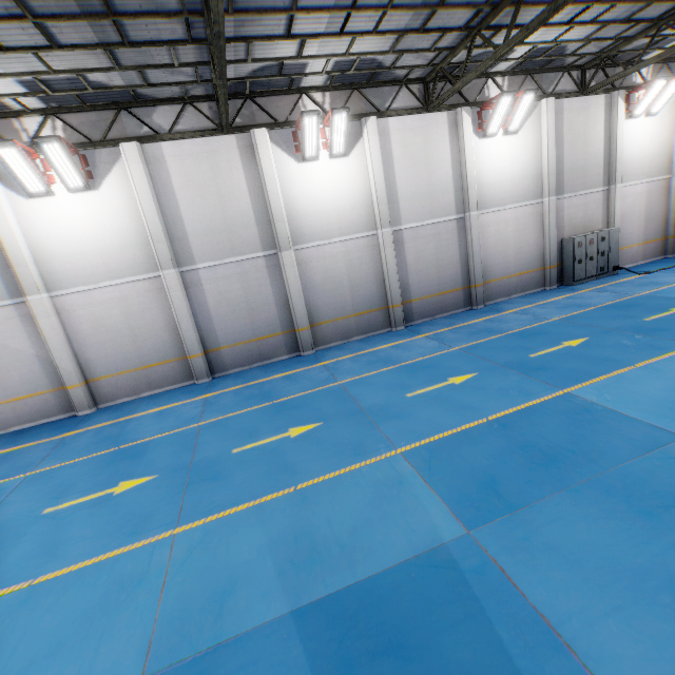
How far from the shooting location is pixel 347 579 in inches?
163

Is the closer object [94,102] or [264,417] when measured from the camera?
[264,417]

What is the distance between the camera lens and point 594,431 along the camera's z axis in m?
5.87

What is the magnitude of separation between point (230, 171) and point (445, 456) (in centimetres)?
1094

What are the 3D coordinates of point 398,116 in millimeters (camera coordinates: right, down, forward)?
(2262, -8240, 12586)

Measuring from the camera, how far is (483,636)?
3.32m

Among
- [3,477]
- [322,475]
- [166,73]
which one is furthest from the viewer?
[166,73]

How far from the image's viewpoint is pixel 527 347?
390 inches

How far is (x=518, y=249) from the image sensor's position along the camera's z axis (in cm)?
1530

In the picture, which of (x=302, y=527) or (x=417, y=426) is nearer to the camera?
(x=302, y=527)

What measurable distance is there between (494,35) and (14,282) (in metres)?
16.7

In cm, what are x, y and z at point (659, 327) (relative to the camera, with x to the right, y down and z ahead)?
(911, -28, 954)

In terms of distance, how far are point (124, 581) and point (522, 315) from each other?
13.6 metres

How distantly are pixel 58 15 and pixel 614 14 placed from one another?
15331mm

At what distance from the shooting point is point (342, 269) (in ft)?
43.3

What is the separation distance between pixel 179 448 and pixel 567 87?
20.0 m

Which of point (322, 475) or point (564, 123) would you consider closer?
point (322, 475)

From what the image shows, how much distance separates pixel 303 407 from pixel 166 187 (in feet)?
27.8

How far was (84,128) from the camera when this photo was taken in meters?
10.1

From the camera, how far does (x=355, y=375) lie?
10281mm

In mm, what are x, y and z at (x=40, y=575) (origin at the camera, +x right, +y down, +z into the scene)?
(-4491, 3598, 5105)

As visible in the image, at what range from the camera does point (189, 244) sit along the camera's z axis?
11.5 m

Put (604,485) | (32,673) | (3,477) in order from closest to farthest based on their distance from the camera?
(32,673)
(604,485)
(3,477)
